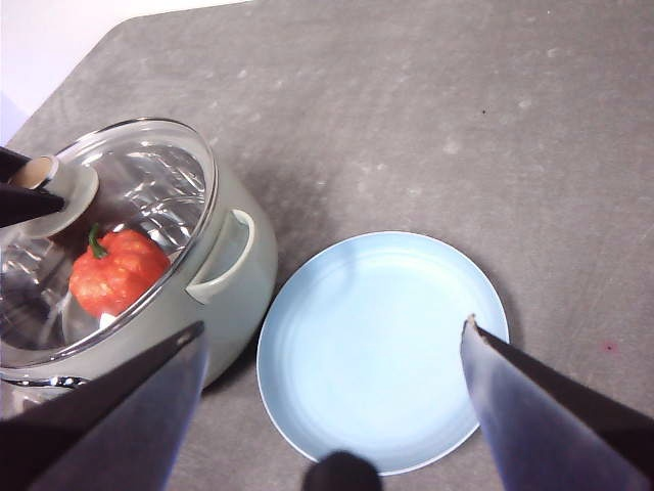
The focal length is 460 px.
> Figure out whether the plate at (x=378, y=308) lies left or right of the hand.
right
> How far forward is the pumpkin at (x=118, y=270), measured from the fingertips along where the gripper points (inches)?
9.0 in
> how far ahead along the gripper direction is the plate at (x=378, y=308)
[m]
0.236 m
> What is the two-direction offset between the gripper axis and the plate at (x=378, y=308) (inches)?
right by 1.5 in, then down by 4.9 in
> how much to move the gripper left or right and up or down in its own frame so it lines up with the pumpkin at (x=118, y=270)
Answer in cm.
left by 17.7 cm, then down by 8.4 cm
